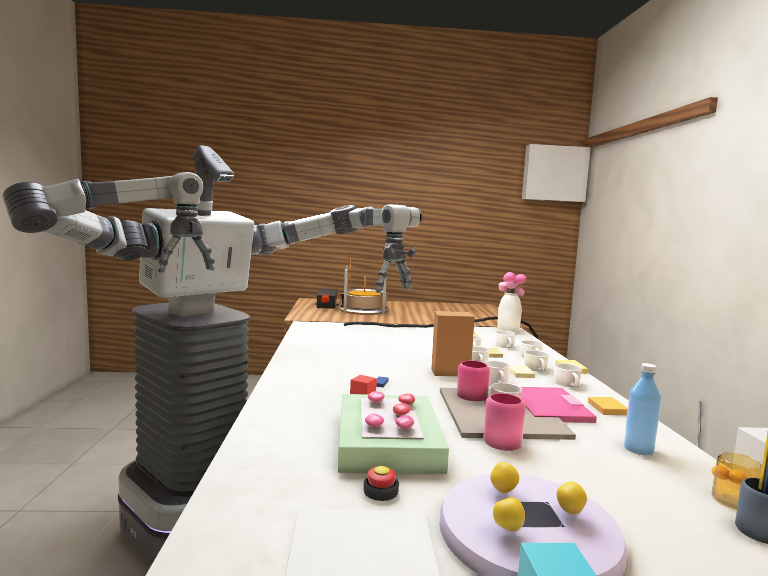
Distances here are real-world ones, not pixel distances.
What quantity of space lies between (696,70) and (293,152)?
2.54 meters

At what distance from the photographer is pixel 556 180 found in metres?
3.71

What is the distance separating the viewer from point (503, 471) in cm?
92.9

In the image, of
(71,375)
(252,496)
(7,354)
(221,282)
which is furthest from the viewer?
(71,375)

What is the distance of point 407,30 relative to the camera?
11.788 feet

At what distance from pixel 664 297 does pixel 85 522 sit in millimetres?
3026

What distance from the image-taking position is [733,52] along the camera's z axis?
2.34 meters

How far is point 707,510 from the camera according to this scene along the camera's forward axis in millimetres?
990

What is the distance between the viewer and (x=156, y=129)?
359.1cm

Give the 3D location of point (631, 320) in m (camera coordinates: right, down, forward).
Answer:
(1.551, 0.204, 3.112)

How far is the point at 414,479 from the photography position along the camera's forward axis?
1.06 meters

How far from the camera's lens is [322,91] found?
3619mm

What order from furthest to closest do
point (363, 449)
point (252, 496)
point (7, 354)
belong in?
point (7, 354) > point (363, 449) > point (252, 496)

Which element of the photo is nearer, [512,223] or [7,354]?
[7,354]

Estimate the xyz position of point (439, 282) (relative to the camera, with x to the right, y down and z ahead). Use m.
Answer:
(0.433, -0.043, 3.874)

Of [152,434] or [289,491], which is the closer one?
[289,491]

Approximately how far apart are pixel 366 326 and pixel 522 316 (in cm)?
187.1

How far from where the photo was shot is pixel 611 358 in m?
3.33

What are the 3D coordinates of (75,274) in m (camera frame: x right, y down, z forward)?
(-2.217, -0.097, 3.567)

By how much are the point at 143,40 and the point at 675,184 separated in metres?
3.59

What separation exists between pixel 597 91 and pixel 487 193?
3.528 feet

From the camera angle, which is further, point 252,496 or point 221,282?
point 221,282

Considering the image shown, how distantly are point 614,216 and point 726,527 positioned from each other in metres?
2.75
